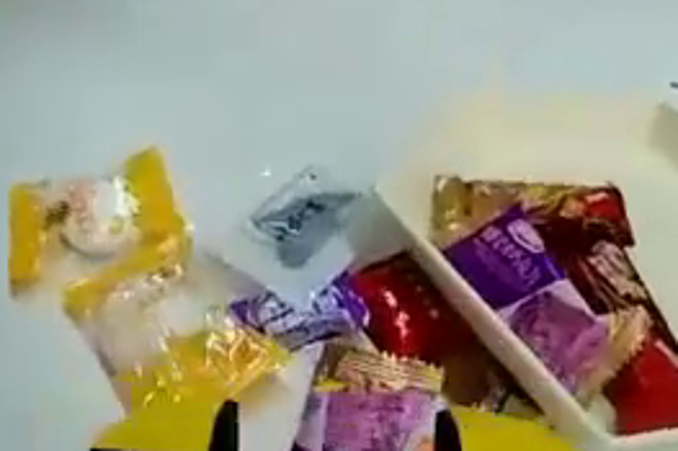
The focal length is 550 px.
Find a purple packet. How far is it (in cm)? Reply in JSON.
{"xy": [333, 313], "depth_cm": 17.0}
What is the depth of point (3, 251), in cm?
19.3
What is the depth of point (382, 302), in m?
0.176
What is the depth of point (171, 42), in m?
0.363
